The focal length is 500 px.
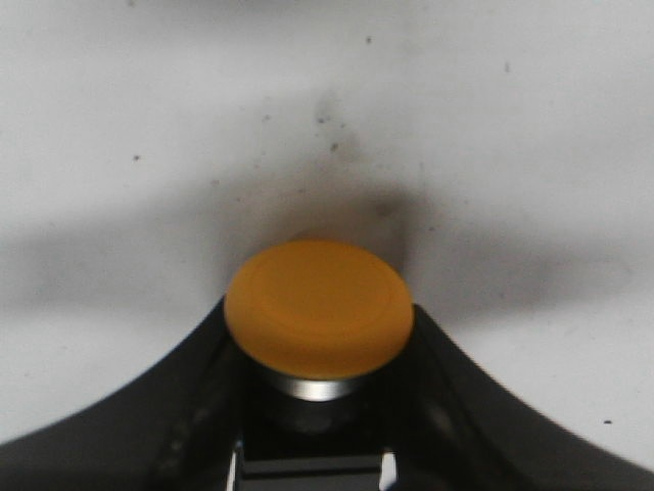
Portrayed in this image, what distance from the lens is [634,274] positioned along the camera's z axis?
13.6 cm

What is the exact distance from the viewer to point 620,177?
0.121 meters

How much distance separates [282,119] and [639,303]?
112 millimetres

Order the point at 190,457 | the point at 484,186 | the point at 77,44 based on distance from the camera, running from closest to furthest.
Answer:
the point at 190,457 < the point at 77,44 < the point at 484,186

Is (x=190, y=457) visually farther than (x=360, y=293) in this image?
No

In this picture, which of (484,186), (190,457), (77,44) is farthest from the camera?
(484,186)

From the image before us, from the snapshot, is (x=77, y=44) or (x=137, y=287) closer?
(x=77, y=44)

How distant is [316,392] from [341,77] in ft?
0.211

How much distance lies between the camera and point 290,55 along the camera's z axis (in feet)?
0.323

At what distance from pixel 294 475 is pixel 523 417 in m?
0.060

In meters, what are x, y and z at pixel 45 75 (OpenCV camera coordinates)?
(-0.053, -0.028, 0.095)

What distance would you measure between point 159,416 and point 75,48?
6.8 cm

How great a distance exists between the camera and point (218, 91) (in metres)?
0.100

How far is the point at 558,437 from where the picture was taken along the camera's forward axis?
2.76 inches

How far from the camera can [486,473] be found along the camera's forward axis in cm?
6.7

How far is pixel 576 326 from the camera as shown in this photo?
14.2cm

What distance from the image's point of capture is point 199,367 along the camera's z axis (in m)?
0.084

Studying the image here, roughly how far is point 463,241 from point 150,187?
0.074 m

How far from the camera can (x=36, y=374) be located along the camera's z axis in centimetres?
12.7

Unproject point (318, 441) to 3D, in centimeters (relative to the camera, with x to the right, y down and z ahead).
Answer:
(-0.2, 4.9, 11.2)

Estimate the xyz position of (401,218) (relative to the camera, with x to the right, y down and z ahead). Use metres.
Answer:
(0.017, -0.001, 0.119)

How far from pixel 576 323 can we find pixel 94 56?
0.137 m
